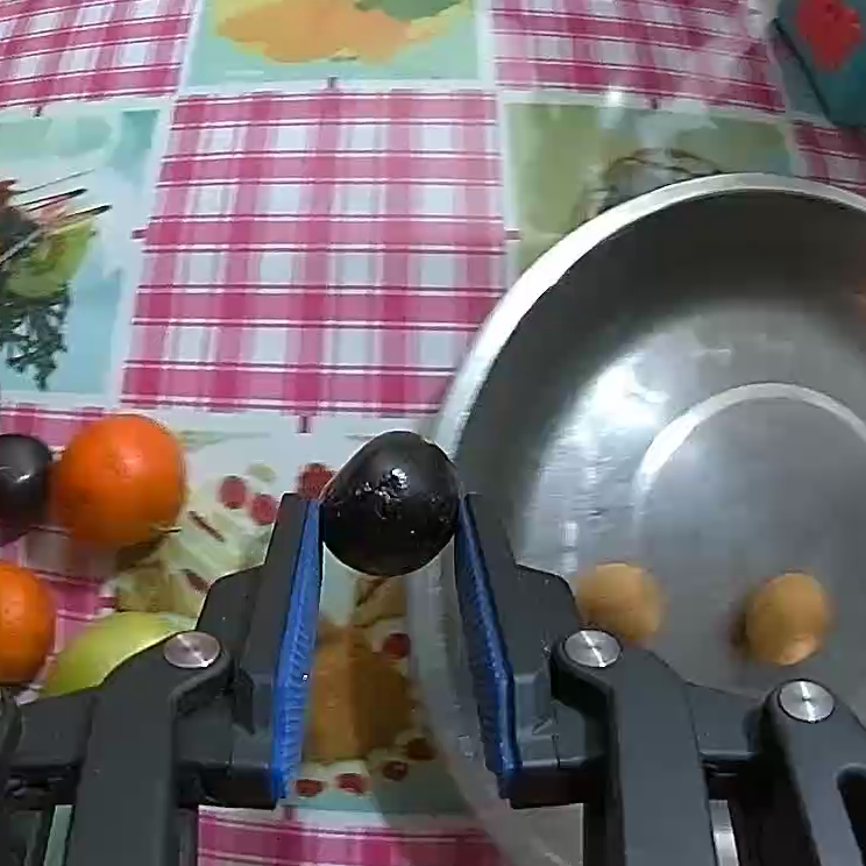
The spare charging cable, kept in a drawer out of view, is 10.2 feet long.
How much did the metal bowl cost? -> Can't tell from the photo
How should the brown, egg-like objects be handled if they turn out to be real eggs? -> Gently, with a light grip
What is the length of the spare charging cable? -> 10.2 feet
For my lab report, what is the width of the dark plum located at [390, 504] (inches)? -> 1 inch
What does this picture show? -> A black gripper with blue pads holds a dark, shiny, rounded object beside a large metal bowl containing two brownish round objects, with orange fruit and other produce on a patterned tablecloth.
